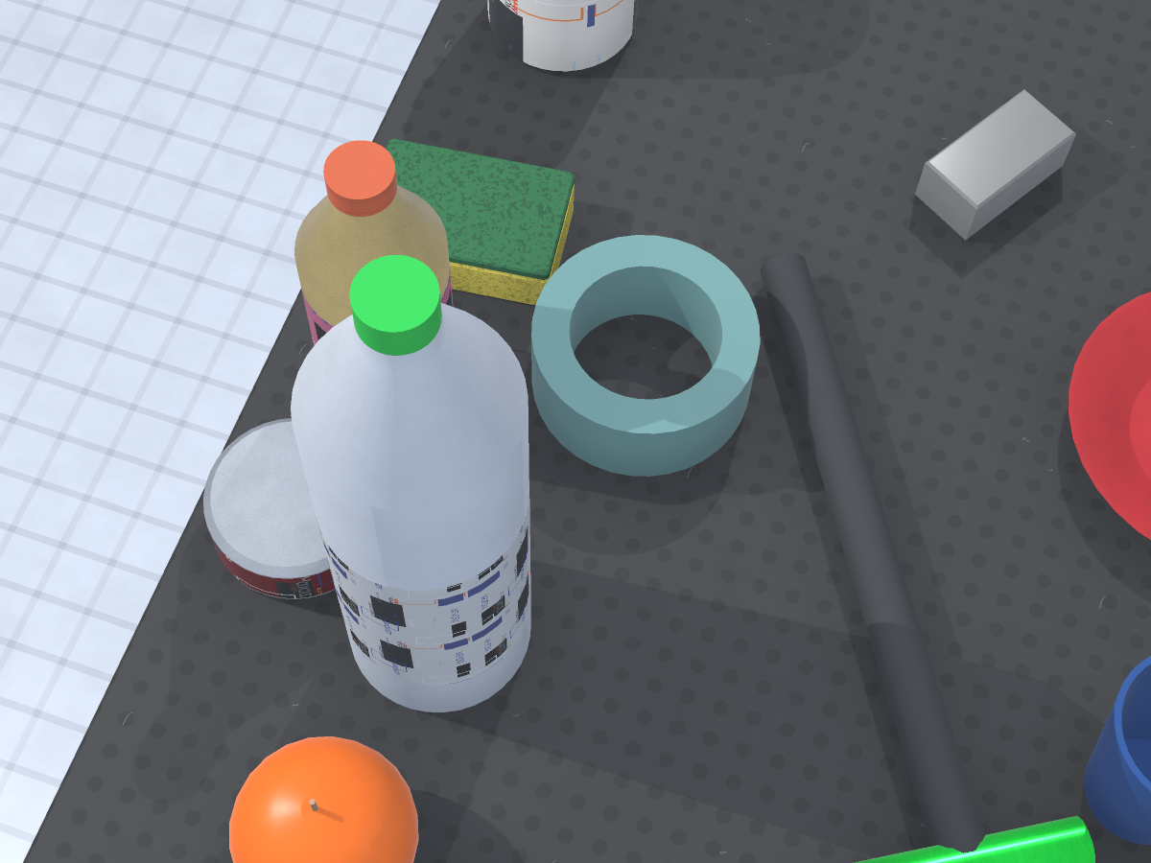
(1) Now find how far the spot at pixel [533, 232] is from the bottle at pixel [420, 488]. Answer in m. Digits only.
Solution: 0.321
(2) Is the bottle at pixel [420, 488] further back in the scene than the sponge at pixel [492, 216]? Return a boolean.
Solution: False
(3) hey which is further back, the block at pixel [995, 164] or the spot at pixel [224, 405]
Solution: spot at pixel [224, 405]
